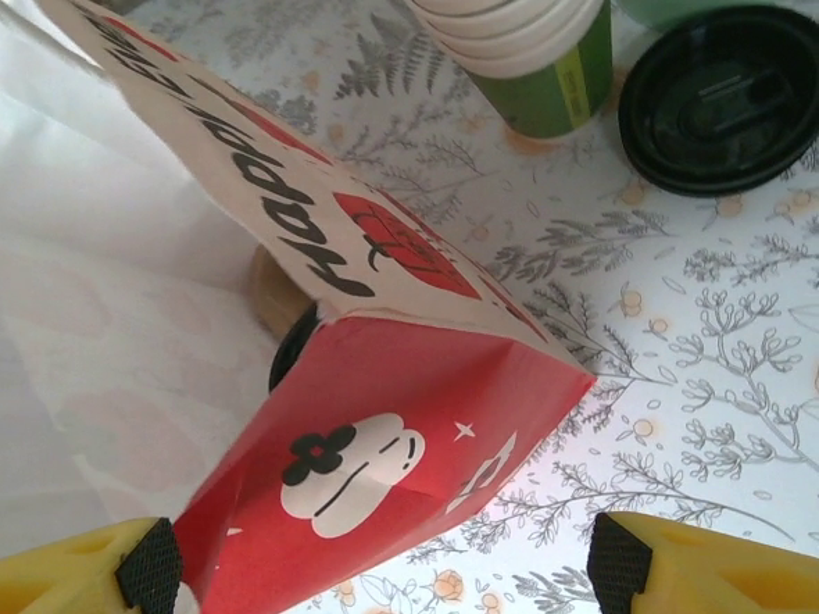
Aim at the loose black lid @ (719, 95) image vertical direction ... up
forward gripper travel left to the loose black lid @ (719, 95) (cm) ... 22.6
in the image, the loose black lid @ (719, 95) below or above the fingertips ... above
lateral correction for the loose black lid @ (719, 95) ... right
